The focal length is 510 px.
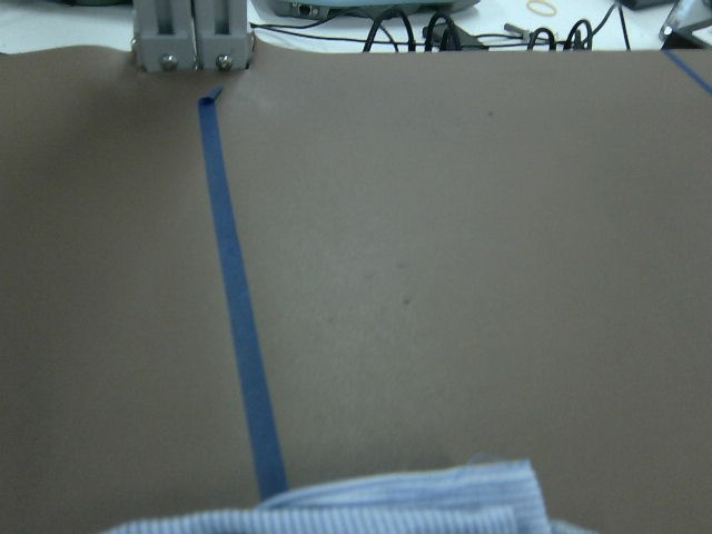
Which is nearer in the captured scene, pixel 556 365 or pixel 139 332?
pixel 139 332

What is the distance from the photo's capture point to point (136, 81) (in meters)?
0.311

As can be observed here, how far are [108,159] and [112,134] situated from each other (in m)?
0.021

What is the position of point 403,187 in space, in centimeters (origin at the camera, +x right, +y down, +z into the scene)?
(2.6, -4.4, 28.9)

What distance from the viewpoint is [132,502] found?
169mm

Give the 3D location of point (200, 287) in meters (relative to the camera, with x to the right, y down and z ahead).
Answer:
(-0.069, 0.010, 0.226)

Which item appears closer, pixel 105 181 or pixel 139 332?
pixel 139 332

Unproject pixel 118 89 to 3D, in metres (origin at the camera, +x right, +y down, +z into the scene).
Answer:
(-0.141, -0.104, 0.304)

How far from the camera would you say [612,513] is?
0.190 meters

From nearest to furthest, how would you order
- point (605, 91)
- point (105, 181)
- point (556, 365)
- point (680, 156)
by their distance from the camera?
point (556, 365), point (105, 181), point (680, 156), point (605, 91)

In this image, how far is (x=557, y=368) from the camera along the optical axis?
8.98 inches

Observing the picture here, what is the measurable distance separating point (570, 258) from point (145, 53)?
0.884ft

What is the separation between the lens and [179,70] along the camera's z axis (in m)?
0.316

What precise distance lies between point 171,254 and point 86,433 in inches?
3.35

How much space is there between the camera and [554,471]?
7.77 inches

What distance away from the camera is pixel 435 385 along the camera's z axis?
213 mm

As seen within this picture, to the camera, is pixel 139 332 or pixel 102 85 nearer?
pixel 139 332

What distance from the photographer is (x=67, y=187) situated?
0.251 meters

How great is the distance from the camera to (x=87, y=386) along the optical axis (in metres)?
0.190

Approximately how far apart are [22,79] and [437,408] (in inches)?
11.64

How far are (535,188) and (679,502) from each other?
0.177 meters

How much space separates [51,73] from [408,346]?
0.870ft

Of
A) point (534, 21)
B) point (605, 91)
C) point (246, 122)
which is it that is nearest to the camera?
point (246, 122)
